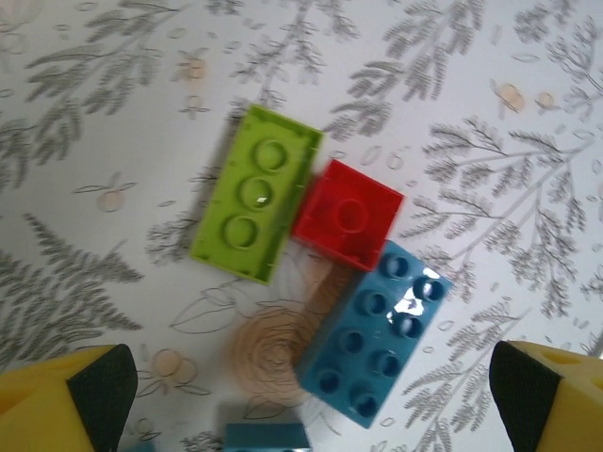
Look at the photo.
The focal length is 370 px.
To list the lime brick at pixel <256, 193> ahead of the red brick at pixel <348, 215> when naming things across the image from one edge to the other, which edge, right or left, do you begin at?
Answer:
left
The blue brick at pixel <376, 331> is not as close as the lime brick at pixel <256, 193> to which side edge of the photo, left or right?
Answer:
left
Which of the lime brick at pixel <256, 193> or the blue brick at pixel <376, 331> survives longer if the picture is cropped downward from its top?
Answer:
the blue brick
